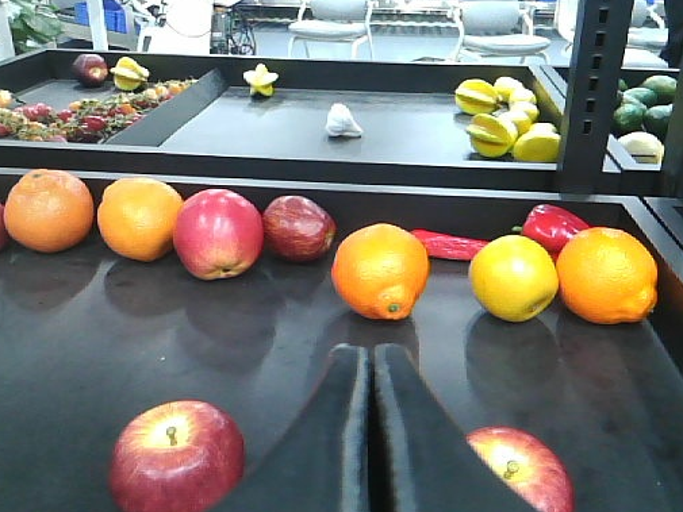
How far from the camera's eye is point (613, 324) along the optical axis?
65.2 cm

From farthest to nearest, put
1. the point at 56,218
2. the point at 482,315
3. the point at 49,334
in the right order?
1. the point at 56,218
2. the point at 482,315
3. the point at 49,334

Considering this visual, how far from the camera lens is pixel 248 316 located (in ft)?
2.14

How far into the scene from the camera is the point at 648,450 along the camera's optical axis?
49.6 centimetres

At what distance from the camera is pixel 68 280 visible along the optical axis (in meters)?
0.71

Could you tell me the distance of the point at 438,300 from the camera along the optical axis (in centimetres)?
68.9

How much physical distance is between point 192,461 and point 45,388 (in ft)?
0.74

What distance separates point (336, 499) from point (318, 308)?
1.940 feet

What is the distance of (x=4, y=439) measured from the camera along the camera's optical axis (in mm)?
500

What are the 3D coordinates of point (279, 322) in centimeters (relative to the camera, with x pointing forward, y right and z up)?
(64.2, -6.0, -6.3)

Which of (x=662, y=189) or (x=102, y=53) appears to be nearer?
(x=662, y=189)

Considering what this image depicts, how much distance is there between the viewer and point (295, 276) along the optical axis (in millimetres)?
718

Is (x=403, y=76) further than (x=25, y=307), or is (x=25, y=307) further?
(x=403, y=76)

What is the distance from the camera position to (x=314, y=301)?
671 mm

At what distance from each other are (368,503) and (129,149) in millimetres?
869

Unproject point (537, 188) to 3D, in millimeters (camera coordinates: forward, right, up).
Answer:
(883, 262, 91)

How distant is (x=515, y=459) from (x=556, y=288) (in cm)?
28.4

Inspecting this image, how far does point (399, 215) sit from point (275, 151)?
0.34 metres

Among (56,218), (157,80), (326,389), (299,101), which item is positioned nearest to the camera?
(326,389)

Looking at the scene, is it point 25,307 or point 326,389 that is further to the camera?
point 25,307

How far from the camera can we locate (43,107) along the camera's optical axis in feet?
3.78

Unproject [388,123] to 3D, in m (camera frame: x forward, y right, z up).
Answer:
(1.209, 0.085, 0.242)

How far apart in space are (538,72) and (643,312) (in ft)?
3.12
